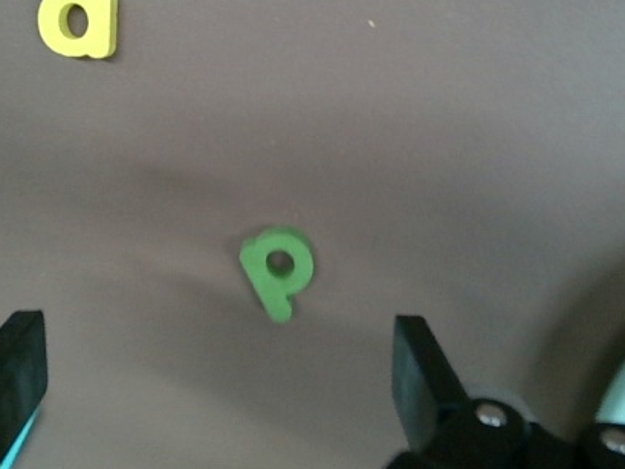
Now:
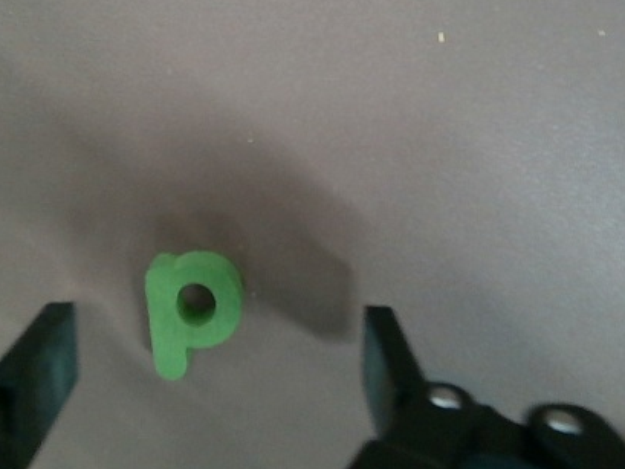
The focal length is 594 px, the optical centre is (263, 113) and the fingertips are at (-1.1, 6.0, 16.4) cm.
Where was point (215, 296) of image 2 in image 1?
[291, 254]
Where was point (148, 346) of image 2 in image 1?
[259, 303]
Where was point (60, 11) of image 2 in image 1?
[116, 107]
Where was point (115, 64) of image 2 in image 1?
[164, 127]
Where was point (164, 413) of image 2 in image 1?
[289, 347]
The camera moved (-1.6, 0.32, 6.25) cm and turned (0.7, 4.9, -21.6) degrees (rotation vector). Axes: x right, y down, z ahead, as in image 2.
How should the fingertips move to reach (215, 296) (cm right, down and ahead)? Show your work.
In image 1: (291, 254)
Lens distortion: small
Corrected for the turn = (291, 254) rotated by (-0.7, -4.9, 21.6) degrees = (186, 253)
Parallax in y = 253 - 296 = -43 px
Pixels from centre = 253 - 113 = 140 px
Depth = (focal length * move down - pixels from centre * move ahead) / parallax = (594 * 0.32 - 140 * 6.25) / (-43) = (190.08 - 875) / (-43) = -684.92 / (-43) = 15.9 cm
Right of the camera = (x - centre x) * depth / focal length = (215 - 263) * 15.9 / 594 = -1.3 cm
Down from the camera = (y - centre y) * depth / focal length = (296 - 113) * 15.9 / 594 = 4.9 cm
Offset = (right, down, depth) - fingertips = (-1.3, 4.9, 15.9) - (-1.1, 6.0, 16.4) = (-0.2, -1.1, -0.5) cm
Between the fingers? maybe
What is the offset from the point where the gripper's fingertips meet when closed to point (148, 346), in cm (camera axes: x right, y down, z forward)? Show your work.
In image 1: (259, 303)
Lens distortion: small
Corrected for the turn = (259, 303) rotated by (-0.7, -4.9, 21.6) degrees = (137, 288)
Parallax in y = 288 - 346 = -58 px
Pixels from centre = 288 - 113 = 175 px
Depth = (focal length * move down - pixels from centre * move ahead) / parallax = (594 * 0.32 - 175 * 6.25) / (-58) = (190.08 - 1093.75) / (-58) = -903.67 / (-58) = 15.6 cm
Right of the camera = (x - centre x) * depth / focal length = (148 - 263) * 15.6 / 594 = -3.0 cm
Down from the camera = (y - centre y) * depth / focal length = (346 - 113) * 15.6 / 594 = 6.1 cm
Offset = (right, down, depth) - fingertips = (-3.0, 6.1, 15.6) - (-1.1, 6.0, 16.4) = (-1.9, 0.1, -0.8) cm
Between the fingers? yes
